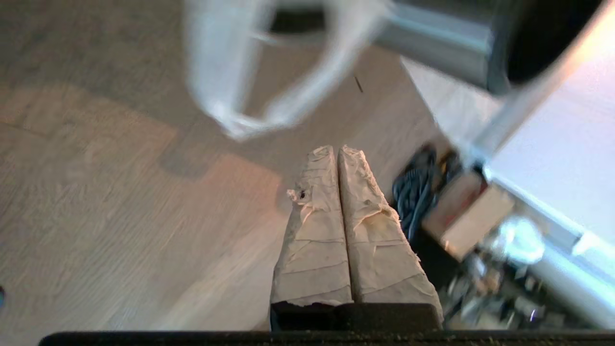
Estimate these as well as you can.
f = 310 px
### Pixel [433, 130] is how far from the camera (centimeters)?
99.1

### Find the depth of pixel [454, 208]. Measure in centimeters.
130.1

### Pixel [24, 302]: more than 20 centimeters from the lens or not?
Yes.

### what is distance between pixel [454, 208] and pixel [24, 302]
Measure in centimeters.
135.3

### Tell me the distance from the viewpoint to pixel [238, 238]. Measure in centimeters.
76.1

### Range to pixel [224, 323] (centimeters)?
99.2

